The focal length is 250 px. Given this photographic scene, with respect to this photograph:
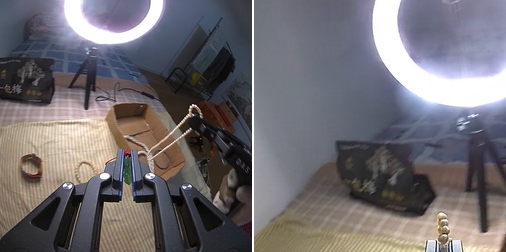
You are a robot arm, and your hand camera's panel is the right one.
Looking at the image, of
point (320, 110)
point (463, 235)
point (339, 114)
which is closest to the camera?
point (463, 235)

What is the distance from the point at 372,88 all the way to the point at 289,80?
41.1cm

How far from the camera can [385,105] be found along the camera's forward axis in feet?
3.728

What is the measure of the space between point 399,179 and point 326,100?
47.6cm

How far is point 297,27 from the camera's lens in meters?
0.743

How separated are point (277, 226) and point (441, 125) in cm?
66.3

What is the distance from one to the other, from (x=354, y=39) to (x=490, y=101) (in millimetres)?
740

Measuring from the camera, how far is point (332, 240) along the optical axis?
18.94 inches

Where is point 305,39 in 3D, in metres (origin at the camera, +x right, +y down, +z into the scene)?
(-0.254, -0.291, 0.776)

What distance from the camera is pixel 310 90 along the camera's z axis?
2.621 feet

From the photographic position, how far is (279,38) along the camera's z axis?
0.693m

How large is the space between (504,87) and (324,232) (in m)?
0.457

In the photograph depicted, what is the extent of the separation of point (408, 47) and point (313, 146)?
52.1 centimetres

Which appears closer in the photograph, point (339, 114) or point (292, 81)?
point (292, 81)

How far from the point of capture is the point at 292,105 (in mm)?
740

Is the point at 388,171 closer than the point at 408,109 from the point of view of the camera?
Yes

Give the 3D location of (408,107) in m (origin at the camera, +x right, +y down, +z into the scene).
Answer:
(0.143, -0.096, 1.295)

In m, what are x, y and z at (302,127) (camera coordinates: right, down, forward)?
(-0.243, -0.006, 0.770)

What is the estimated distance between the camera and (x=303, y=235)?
0.524m

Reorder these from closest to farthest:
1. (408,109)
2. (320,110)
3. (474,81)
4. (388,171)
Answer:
(474,81) < (388,171) < (320,110) < (408,109)

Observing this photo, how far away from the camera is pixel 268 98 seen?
671mm

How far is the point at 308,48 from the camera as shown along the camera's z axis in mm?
789

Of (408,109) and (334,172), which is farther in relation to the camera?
(408,109)
